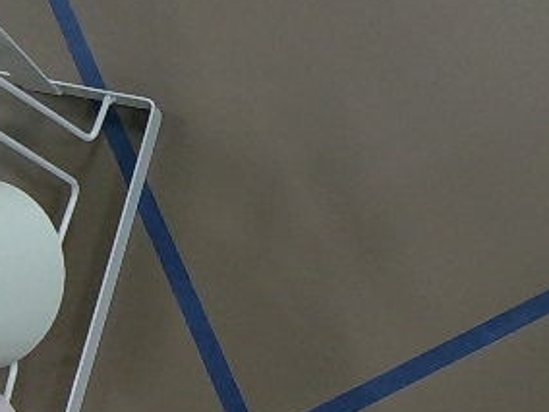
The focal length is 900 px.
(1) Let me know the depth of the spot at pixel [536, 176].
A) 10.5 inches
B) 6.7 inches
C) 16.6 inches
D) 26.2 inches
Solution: C
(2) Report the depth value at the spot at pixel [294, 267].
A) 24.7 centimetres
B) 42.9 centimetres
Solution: B
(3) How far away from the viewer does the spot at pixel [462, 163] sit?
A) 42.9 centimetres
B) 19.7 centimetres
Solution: A
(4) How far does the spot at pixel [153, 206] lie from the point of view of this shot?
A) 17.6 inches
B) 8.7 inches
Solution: A
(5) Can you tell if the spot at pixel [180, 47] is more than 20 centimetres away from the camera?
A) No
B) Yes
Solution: B
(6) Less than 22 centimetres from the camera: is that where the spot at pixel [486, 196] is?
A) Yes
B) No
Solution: B
